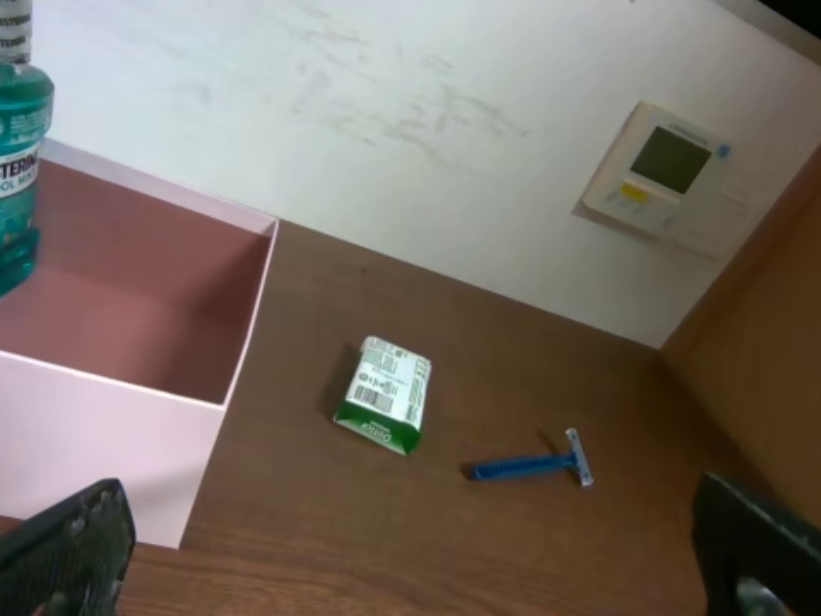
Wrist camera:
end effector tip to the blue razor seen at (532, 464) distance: 35cm
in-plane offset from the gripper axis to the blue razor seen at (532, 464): right 10cm, then down 21cm
